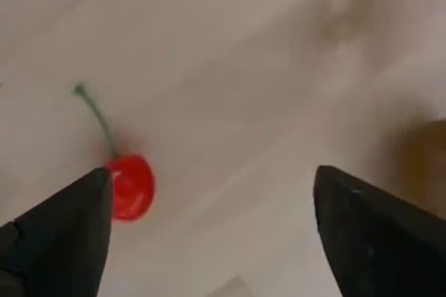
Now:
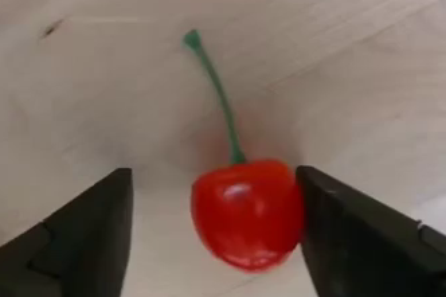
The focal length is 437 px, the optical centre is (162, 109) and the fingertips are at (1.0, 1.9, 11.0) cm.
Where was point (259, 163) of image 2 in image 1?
[127, 156]
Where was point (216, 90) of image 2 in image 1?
[97, 117]
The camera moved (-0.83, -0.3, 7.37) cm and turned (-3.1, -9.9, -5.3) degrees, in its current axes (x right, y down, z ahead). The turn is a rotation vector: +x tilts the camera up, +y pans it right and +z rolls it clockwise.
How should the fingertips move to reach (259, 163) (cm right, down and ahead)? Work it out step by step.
In image 1: (127, 156)
Lens distortion: small
Without the rotation = (127, 156) rotated by (3.1, 9.9, 5.3) degrees = (200, 132)
Shift in x = 200 - 259 = -59 px
Pixels from centre = 200 - 162 = 38 px
Depth = (focal length × move right - pixels from centre × move ahead) / shift = (437 × (-0.83) - 38 × 7.37) / (-59) = (-362.71 - 280.06) / (-59) = -642.77 / (-59) = 10.9 cm
Right of the camera = (x - centre x) × depth / focal length = (259 - 162) × 10.9 / 437 = 2.4 cm
Down from the camera = (y - centre y) × depth / focal length = (163 - 109) × 10.9 / 437 = 1.3 cm
Offset = (right, down, depth) - fingertips = (2.4, 1.3, 10.9) - (1.0, 1.9, 11.0) = (1.4, -0.6, -0.1) cm
Would closing now pinch that exact spot? yes
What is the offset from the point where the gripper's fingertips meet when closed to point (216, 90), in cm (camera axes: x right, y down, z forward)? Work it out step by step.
In image 1: (97, 117)
Lens distortion: small
Without the rotation = (97, 117) rotated by (3.1, 9.9, 5.3) degrees = (174, 91)
Shift in x = 174 - 216 = -42 px
Pixels from centre = 174 - 162 = 12 px
Depth = (focal length × move right - pixels from centre × move ahead) / shift = (437 × (-0.83) - 12 × 7.37) / (-42) = (-362.71 - 88.44) / (-42) = -451.15 / (-42) = 10.7 cm
Right of the camera = (x - centre x) × depth / focal length = (216 - 162) × 10.7 / 437 = 1.3 cm
Down from the camera = (y - centre y) × depth / focal length = (90 - 109) × 10.7 / 437 = -0.5 cm
Offset = (right, down, depth) - fingertips = (1.3, -0.5, 10.7) - (1.0, 1.9, 11.0) = (0.3, -2.4, -0.3) cm
Would closing now pinch that exact spot? no
